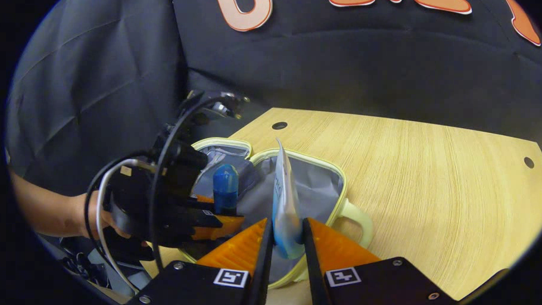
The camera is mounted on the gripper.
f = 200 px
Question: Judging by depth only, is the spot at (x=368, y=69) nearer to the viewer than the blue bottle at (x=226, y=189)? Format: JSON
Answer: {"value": false}

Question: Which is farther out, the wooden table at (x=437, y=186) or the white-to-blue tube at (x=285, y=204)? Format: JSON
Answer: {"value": "wooden table"}

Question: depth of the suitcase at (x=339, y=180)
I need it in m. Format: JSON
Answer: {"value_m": 0.311}

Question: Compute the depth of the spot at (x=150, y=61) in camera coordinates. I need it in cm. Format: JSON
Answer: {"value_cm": 61.1}

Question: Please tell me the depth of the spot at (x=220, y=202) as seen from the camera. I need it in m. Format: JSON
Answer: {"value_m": 0.245}

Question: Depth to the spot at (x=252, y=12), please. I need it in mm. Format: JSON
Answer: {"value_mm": 460}

